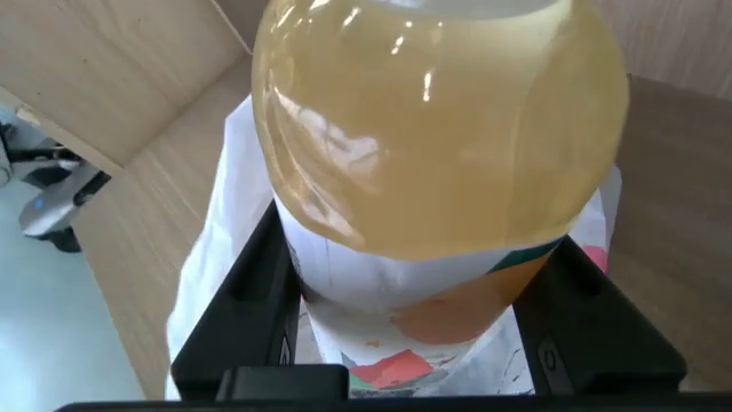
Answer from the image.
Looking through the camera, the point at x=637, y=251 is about 24.7 centimeters away.
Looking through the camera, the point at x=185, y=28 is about 48.4 centimeters away.
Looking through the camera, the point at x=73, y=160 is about 154.4 centimeters away.
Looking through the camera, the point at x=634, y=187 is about 27.0 centimeters away.
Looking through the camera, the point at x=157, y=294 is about 36.2 centimeters away.
